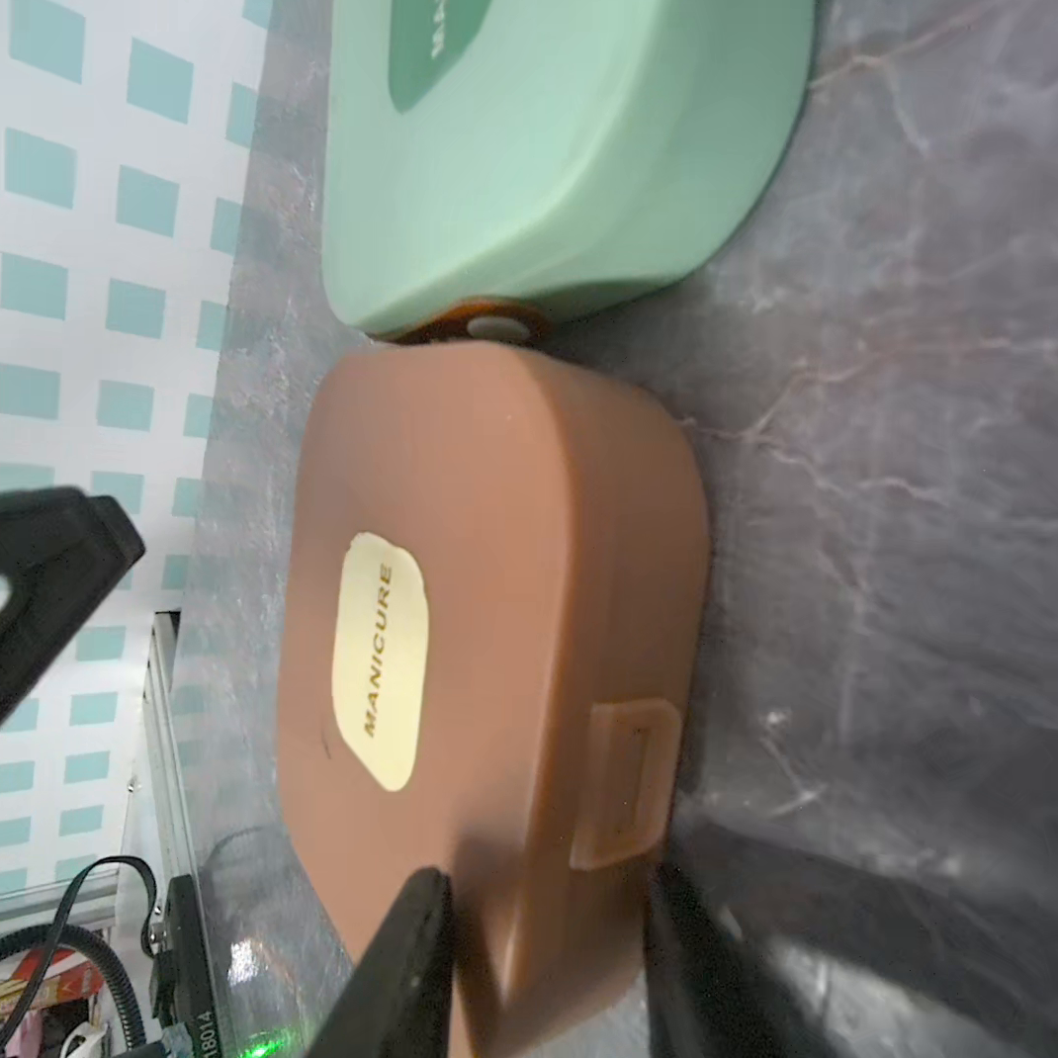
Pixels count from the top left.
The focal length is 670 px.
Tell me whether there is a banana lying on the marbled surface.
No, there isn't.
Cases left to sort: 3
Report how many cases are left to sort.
3 cases
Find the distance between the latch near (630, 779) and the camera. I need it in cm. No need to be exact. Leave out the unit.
9
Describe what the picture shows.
A gripper's dark fingers straddle the edge of a brown case labelled MANICURE, next to a mint green case on a grey marbled surface, with a teal-and-white checked backdrop behind.
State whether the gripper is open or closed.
Open, around the brown case
